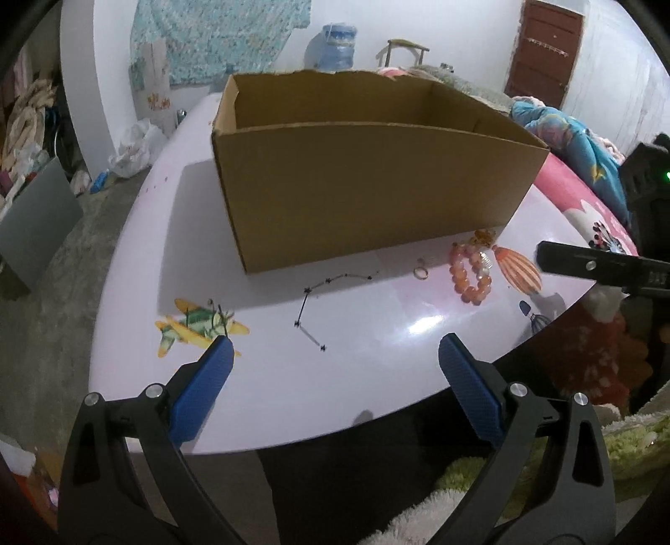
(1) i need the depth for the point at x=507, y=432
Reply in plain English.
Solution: Close to 5 centimeters.
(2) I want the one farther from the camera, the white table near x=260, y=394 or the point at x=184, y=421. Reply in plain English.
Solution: The white table near x=260, y=394 is the more distant one.
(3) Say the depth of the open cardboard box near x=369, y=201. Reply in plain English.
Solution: Maybe 17 centimeters.
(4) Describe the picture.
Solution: A gripper faces a white table printed with a plane, a constellation and balloons, with a cardboard box, a beaded bracelet and a small ring on it, in a cluttered room.
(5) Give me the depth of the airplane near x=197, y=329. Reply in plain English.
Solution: Depth: 16 centimeters.
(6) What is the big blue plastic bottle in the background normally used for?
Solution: Holding drinking water
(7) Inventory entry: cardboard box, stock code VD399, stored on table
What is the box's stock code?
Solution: The box's stock code is VD399.
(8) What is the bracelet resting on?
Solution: It is resting on a glossy white table with printed pictures on it.
